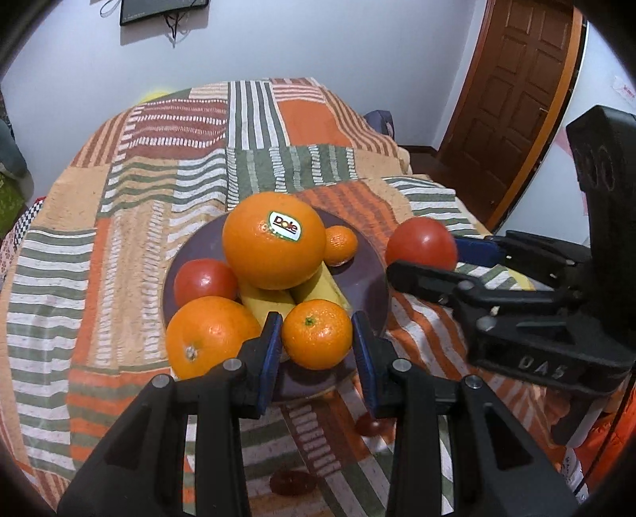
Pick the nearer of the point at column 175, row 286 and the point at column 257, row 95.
point at column 175, row 286
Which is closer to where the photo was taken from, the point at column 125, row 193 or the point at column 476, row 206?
point at column 125, row 193
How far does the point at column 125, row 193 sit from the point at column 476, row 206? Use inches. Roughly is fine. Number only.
80
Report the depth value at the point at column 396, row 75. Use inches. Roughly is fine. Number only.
49
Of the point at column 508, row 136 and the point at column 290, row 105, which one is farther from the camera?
point at column 508, row 136
